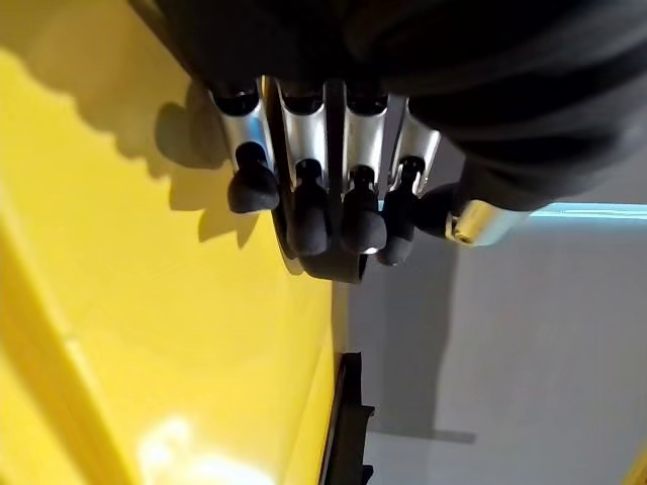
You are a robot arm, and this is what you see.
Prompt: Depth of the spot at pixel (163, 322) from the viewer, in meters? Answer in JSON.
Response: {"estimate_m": 0.094}

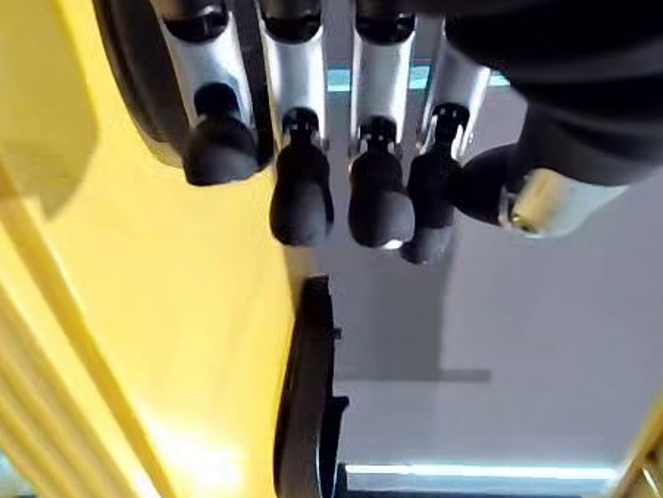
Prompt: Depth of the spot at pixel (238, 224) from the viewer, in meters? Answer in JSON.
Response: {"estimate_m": 0.330}

